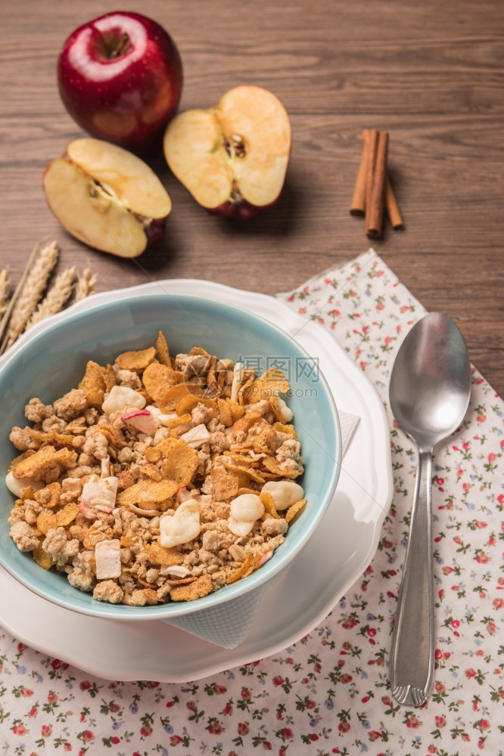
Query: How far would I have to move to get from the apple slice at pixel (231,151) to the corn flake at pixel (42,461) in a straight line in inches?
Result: 8.5
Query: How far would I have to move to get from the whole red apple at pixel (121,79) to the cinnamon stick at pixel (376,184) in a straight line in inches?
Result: 5.9
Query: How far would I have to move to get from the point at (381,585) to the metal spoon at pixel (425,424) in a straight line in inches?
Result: 3.3
